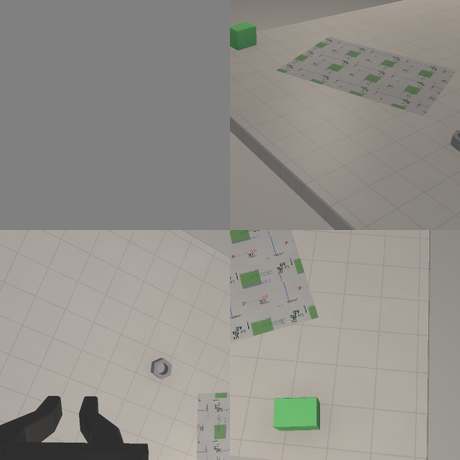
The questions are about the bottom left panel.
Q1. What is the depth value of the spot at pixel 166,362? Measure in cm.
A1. The spot at pixel 166,362 sits about 37.0 cm away.

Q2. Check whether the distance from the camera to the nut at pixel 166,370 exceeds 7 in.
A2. yes

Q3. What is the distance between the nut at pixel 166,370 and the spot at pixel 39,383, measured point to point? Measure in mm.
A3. roughly 221 mm

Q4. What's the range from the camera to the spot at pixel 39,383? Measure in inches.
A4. Around 14.0 in.

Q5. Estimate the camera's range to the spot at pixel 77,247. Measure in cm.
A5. It's roughly 35.8 cm from the lens.

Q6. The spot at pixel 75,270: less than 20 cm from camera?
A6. no

